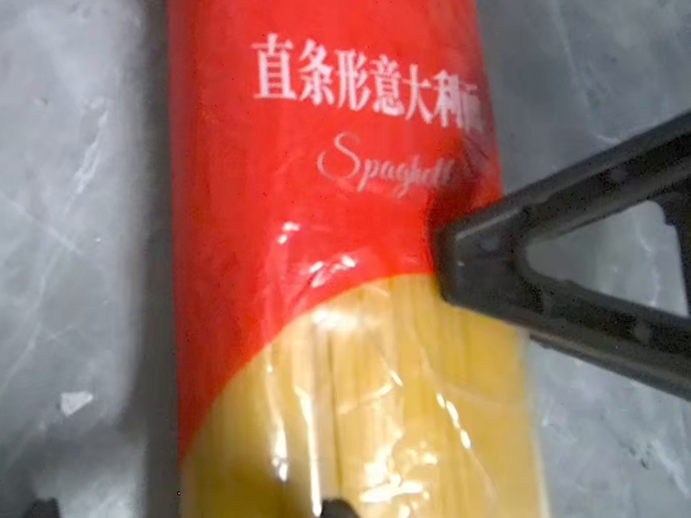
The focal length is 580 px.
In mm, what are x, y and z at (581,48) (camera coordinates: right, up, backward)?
(82, 73, -236)

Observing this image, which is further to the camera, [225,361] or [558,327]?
[558,327]

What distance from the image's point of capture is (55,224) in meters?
0.098

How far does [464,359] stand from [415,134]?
0.044 m

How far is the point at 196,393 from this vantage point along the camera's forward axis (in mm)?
99

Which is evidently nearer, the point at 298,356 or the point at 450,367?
the point at 298,356

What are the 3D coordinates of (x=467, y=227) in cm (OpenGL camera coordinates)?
(2.1, 0.6, -12.0)

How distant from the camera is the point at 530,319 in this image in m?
0.118

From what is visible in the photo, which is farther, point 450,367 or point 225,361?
point 450,367

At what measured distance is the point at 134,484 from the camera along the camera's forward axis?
0.341 ft

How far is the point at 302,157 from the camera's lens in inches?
4.16

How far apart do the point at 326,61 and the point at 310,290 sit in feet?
0.136

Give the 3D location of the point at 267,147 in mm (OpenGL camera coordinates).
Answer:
(-14, 19, -102)

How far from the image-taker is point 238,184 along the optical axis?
0.327ft

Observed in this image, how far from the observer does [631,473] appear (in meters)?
0.212

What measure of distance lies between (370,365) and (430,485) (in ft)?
0.079

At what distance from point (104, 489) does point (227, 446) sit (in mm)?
25

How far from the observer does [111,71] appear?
0.109 meters

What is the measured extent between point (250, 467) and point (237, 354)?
0.017 metres

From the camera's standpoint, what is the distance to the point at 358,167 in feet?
0.372

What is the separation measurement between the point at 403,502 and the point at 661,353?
0.048 metres
